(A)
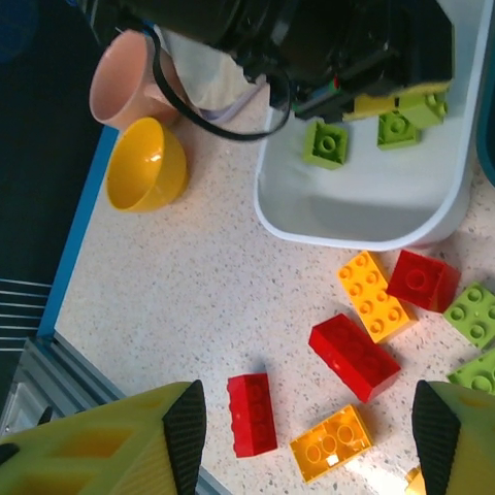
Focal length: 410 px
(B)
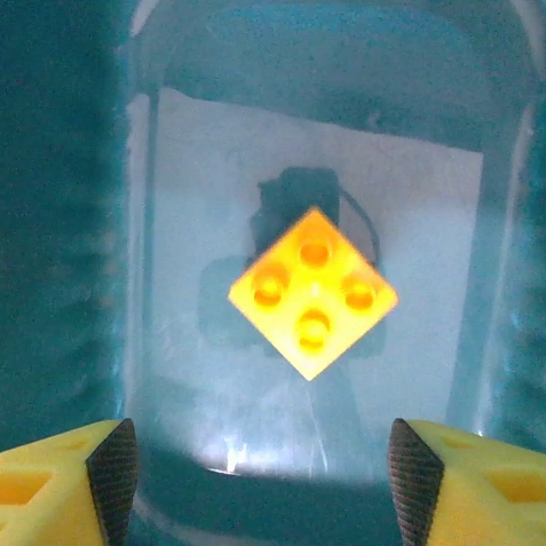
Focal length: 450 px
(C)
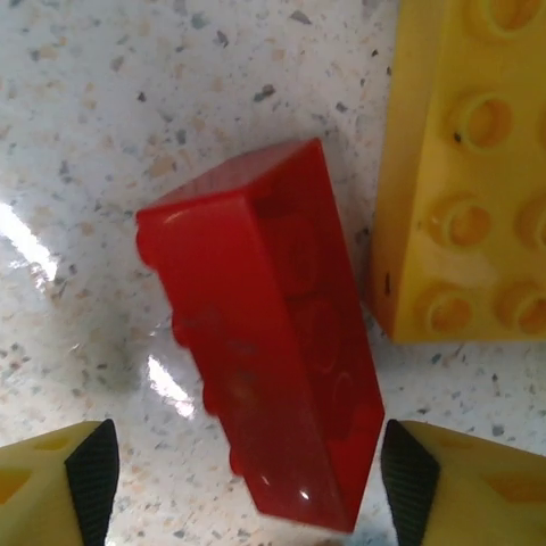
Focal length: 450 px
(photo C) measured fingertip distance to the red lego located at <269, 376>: 0.032 meters.
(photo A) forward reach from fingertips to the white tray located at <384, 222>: 0.230 meters.
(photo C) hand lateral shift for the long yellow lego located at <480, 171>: 0.037 meters to the right.
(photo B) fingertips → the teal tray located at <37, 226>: 0.085 meters.
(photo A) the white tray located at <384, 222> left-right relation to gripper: Right.
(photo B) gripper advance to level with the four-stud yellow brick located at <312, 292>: 0.033 meters.
